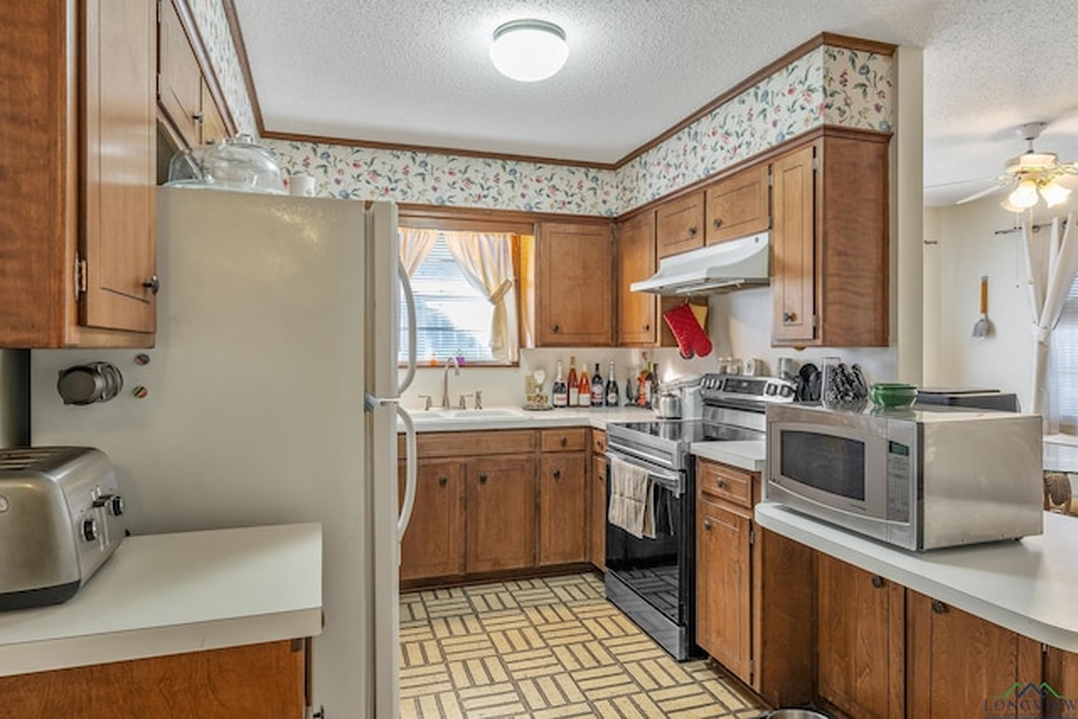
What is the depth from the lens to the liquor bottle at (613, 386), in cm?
438.3
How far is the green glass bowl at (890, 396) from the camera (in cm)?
185.7
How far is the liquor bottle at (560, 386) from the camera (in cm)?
433.2
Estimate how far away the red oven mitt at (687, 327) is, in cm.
367.4
